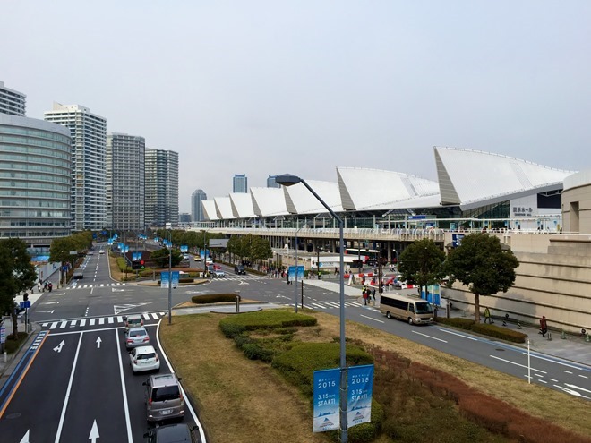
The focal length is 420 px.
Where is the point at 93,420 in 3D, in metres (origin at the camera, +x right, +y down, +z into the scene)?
(-8.01, 7.88, 16.48)

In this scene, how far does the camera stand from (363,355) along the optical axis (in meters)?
21.0

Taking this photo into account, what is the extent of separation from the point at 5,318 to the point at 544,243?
4838 centimetres

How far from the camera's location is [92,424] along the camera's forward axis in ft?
52.8

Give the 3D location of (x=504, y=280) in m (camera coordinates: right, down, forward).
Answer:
(15.97, 4.51, 31.73)

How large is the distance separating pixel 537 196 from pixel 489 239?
5522cm

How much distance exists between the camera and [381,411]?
604 inches

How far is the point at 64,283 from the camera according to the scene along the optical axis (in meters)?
65.6

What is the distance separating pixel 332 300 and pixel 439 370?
92.4ft

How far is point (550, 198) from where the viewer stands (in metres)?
79.1

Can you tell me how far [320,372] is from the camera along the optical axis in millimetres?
11062

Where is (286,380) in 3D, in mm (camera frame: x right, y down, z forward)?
(-450, 7622, 19875)

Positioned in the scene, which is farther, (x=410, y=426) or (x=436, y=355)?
(x=436, y=355)

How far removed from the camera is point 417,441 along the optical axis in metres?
13.4

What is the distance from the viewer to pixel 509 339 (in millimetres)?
29391

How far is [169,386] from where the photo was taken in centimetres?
1620

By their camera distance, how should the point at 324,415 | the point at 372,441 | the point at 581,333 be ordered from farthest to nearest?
the point at 581,333
the point at 372,441
the point at 324,415

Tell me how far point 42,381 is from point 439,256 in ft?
107

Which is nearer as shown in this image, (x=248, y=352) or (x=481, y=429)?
(x=481, y=429)

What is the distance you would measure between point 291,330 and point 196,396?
41.6 feet

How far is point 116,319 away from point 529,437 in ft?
113

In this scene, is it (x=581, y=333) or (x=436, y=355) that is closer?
(x=436, y=355)

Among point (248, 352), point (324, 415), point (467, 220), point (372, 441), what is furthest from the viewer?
point (467, 220)
